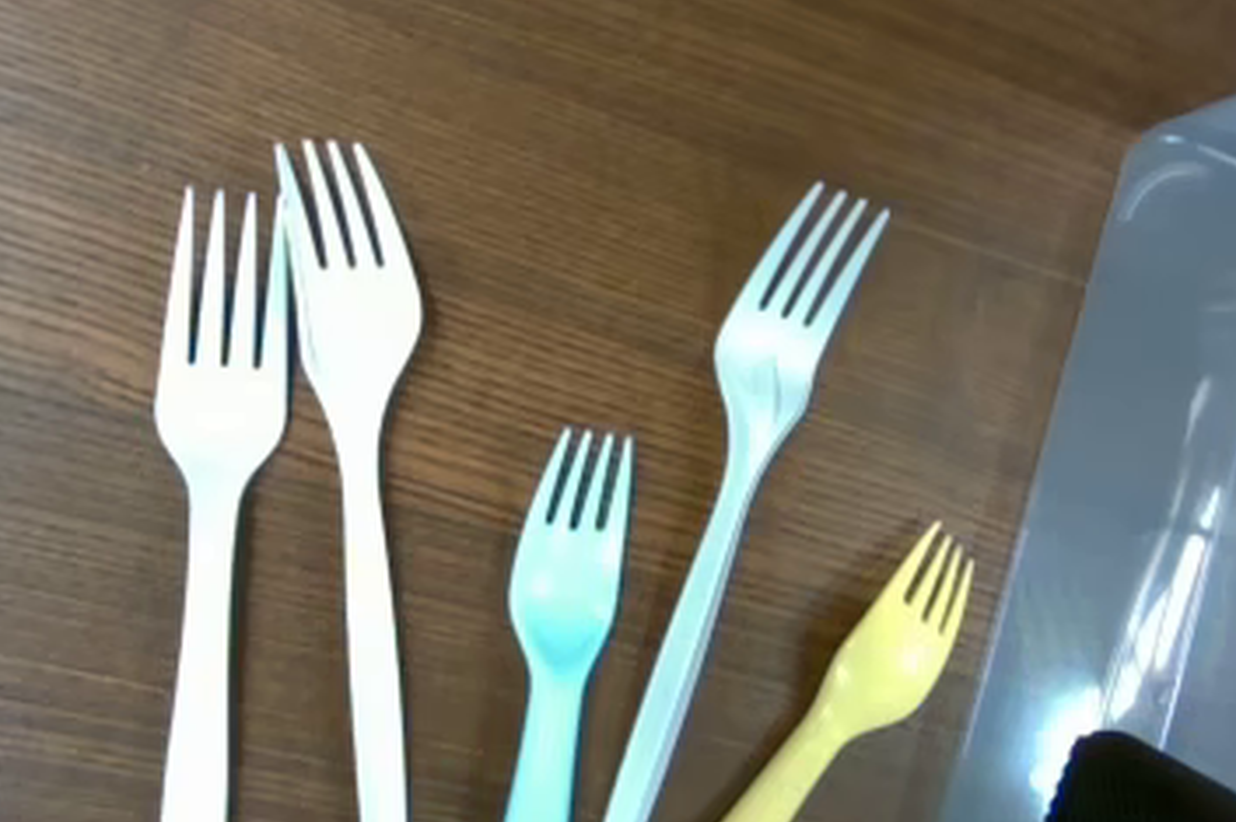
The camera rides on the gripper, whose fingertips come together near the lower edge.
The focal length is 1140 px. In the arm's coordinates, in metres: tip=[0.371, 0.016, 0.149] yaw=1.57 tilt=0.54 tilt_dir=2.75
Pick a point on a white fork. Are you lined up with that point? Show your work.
White fork: pixel (225, 376)
Where the gripper would land: (359, 564)
Gap right in the picture ~ -0.029 m
Gap up in the picture ~ 0.040 m
Picture right, in the arm's axes = (cos(yaw), sin(yaw)) = (cos(1.57), sin(1.57)) = (0.001, 1.000)
Picture up, in the arm's axes = (-sin(yaw), cos(yaw)) = (-1.000, 0.001)
Move = gap right * picture right + gap up * picture up = -0.029 * (0.001, 1.000) + 0.040 * (-1.000, 0.001) = (-0.040, -0.029) m
Goal = tip + move = (0.371, 0.016) + (-0.040, -0.029) = (0.331, -0.013) m
Distance to move = sqrt((-0.040)**2 + (-0.029)**2) = 0.049 m
Lined up (within 0.02 m)? 0.049 >= 0.02, so no
